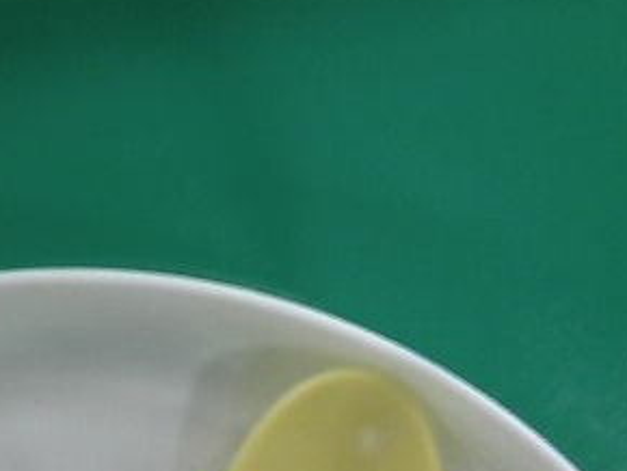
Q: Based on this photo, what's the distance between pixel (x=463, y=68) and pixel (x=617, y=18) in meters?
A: approx. 0.024 metres
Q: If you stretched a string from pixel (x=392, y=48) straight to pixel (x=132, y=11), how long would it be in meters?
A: approx. 0.038 metres
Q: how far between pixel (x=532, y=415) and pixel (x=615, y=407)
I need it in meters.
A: approx. 0.012 metres
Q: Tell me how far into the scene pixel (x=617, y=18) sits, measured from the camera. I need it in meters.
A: approx. 0.155 metres
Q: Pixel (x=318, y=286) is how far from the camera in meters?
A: approx. 0.148 metres
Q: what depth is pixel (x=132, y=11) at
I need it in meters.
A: approx. 0.145 metres
